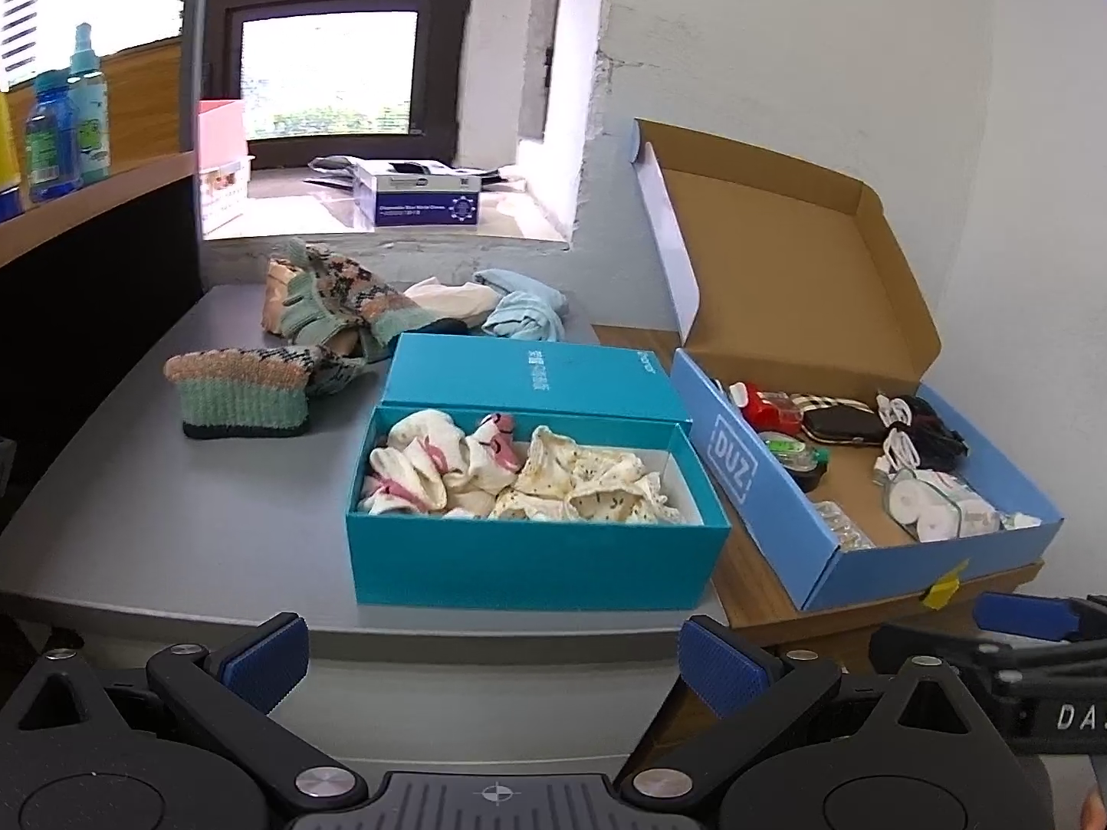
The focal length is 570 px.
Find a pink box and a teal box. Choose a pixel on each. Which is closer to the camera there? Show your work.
Pink box: pixel (223, 133), depth ≈ 55.0 cm
Teal box: pixel (602, 396), depth ≈ 29.7 cm
Compare the depths: 29.7 < 55.0
Closer to the camera: teal box
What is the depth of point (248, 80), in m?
1.135
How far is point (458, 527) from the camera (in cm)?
21.5
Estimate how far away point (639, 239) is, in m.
0.591
